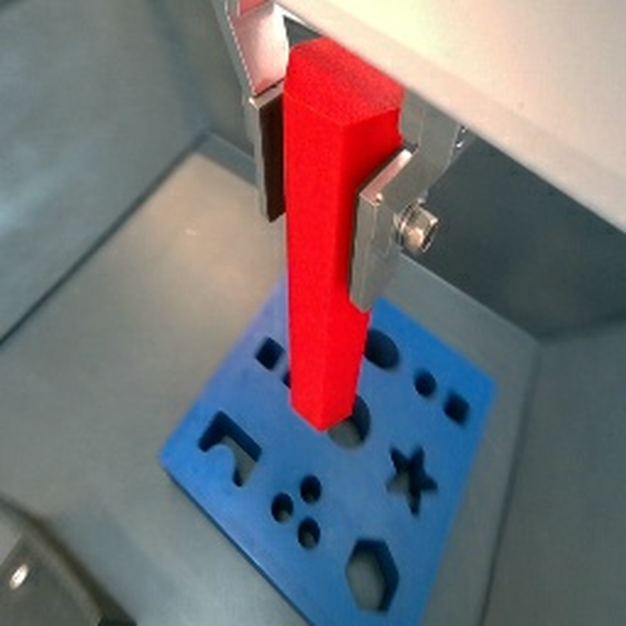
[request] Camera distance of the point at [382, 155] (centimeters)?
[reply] 12.1 cm
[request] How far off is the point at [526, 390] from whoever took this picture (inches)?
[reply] 16.7 in
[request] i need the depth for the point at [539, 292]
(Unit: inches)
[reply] 16.5 in
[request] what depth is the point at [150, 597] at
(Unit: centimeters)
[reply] 32.4 cm
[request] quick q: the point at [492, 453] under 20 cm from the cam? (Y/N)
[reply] N
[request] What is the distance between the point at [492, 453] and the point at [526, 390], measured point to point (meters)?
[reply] 0.077 m
